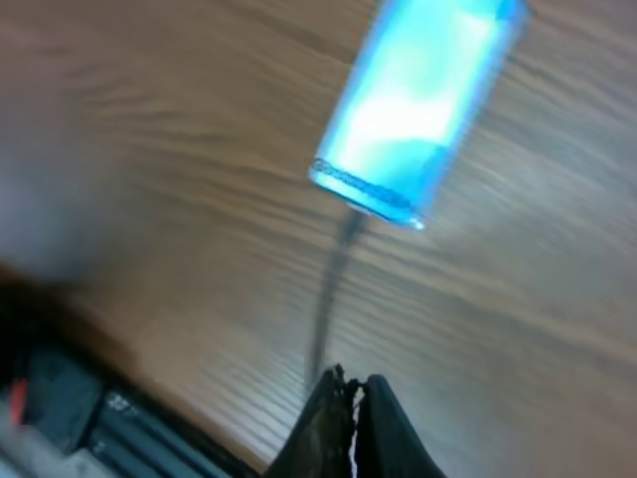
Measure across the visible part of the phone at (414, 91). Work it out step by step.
Physical size ~ 8.7 cm
Opposite edges: (356, 63), (471, 120)
Size in the image = sqrt((471 - 356)**2 + (120 - 63)**2) = 128 px
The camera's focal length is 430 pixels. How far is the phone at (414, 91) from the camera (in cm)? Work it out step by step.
Distance from the camera = focal length * physical size / size in the image = 430 * 8.7 / 128 = 29.2 cm
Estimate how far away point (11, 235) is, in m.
0.370
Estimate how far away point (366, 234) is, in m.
0.289
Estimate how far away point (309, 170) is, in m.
0.299
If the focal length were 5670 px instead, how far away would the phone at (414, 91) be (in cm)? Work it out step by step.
Distance from the camera = focal length * physical size / size in the image = 5670 * 8.7 / 128 = 385.4 cm
